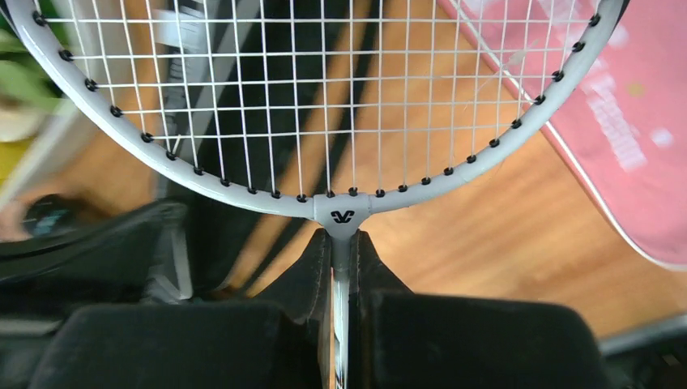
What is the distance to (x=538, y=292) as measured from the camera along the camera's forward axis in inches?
12.15

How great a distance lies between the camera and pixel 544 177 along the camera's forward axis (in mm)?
279

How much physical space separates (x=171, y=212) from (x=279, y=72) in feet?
0.506

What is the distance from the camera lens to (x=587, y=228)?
280 millimetres

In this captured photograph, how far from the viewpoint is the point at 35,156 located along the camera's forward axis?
1.182 ft

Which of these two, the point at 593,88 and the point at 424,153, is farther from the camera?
the point at 424,153

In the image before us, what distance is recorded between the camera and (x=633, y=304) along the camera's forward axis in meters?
0.285

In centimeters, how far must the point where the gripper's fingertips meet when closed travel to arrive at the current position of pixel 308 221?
22.2

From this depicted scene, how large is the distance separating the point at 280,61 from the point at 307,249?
0.243 metres

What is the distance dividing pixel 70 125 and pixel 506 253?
1.429 ft

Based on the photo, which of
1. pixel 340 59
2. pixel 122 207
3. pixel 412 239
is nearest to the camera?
pixel 340 59

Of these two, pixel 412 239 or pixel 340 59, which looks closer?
pixel 340 59

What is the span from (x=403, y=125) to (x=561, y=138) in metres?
0.120

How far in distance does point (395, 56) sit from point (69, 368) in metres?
0.299

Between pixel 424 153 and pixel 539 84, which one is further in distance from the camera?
pixel 424 153

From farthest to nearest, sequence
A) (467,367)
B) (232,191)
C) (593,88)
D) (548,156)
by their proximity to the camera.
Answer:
1. (548,156)
2. (593,88)
3. (232,191)
4. (467,367)

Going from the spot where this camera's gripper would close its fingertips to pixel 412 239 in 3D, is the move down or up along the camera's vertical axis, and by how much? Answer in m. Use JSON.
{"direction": "down", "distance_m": 0.027}

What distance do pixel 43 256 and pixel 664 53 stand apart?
1.358ft

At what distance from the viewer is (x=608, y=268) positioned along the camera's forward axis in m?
0.283

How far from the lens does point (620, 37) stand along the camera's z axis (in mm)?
226

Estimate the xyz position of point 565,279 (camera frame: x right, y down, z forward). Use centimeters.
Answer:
(19.5, 7.5, 29.7)

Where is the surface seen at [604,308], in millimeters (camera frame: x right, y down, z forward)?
(226, 99, 293)

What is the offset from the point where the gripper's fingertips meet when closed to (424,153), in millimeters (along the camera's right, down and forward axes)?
(80, -52, 157)

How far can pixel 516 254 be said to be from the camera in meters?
0.305

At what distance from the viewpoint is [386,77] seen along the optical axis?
0.895ft

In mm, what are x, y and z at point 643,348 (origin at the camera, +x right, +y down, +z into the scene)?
(252, 130, 286)

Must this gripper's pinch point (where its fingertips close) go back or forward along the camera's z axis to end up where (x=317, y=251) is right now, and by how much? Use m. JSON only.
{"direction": "back", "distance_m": 0.039}
